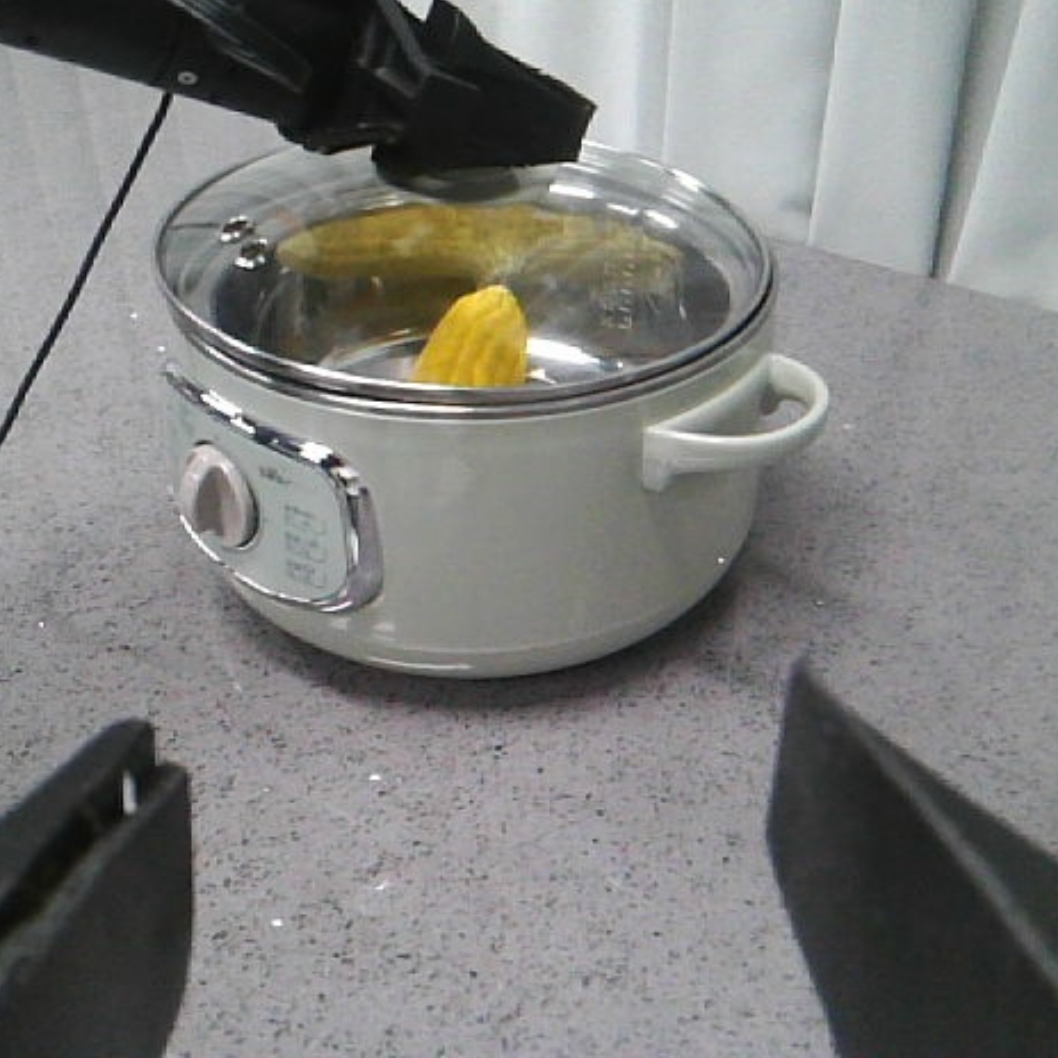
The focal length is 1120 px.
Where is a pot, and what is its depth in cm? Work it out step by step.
Pixel: (461, 532)
Edges: (171, 418), (827, 404)
Apparent size = √((827 − 171)² + (418 − 404)²) = 656 px
Actual size ≈ 23.3 cm
Distance = focal length × actual size ÷ apparent size = 1120 × 23.3 ÷ 656 = 39.8 cm
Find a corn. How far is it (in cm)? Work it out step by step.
Pixel: (482, 338)
Edges: (431, 333), (525, 338)
Apparent size = √((525 − 431)² + (338 − 333)²) = 94 px
Actual size ≈ 4.1 cm
Distance = focal length × actual size ÷ apparent size = 1120 × 4.1 ÷ 94 = 48.9 cm
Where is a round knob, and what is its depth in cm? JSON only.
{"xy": [213, 498], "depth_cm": 40.6}
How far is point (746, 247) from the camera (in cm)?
44.3
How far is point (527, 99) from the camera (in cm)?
38.0
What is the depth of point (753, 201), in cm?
77.8
